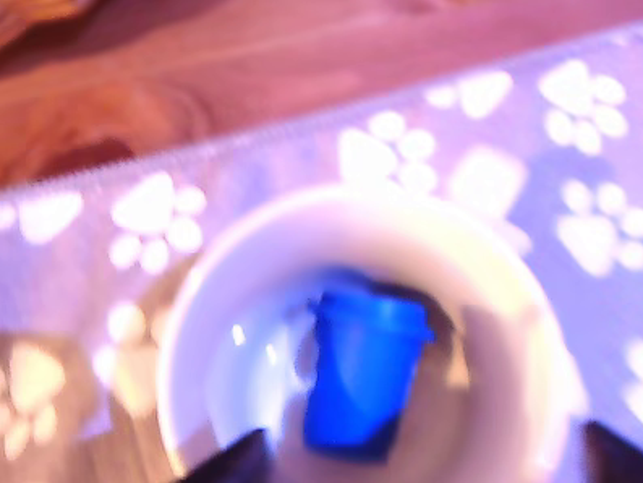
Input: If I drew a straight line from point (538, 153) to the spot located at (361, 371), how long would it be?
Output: The actual distance between point (538, 153) and the spot located at (361, 371) is close to 99mm.
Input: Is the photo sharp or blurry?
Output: Blurry
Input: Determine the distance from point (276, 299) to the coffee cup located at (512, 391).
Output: Point (276, 299) and the coffee cup located at (512, 391) are 65mm apart.
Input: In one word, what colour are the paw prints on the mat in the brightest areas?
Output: White
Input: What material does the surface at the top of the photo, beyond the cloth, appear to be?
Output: Wood
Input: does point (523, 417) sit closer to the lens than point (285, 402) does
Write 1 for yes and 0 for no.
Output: 1
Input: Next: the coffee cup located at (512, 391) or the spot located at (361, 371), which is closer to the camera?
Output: In this photo, of the coffee cup located at (512, 391) and the spot located at (361, 371), the one closer to the camera is the coffee cup.
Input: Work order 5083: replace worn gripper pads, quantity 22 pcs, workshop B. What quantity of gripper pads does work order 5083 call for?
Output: 22 pcs
